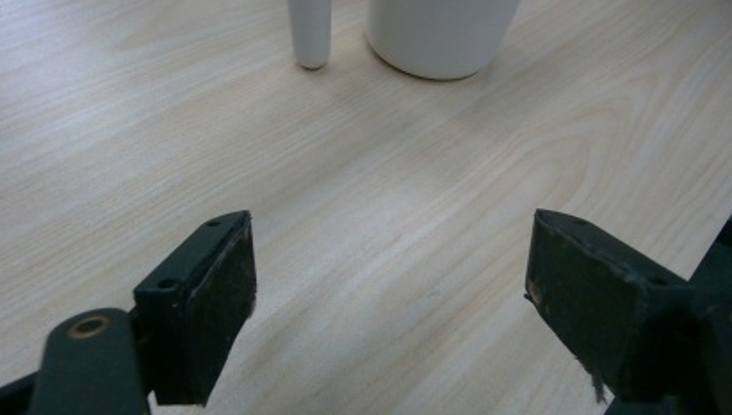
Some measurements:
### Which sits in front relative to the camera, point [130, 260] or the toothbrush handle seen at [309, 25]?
point [130, 260]

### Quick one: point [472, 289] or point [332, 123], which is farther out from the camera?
point [332, 123]

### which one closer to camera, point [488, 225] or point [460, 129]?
point [488, 225]

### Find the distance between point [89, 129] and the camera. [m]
0.157

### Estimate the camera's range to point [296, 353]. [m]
0.118

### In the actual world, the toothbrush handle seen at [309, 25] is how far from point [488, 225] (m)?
0.114

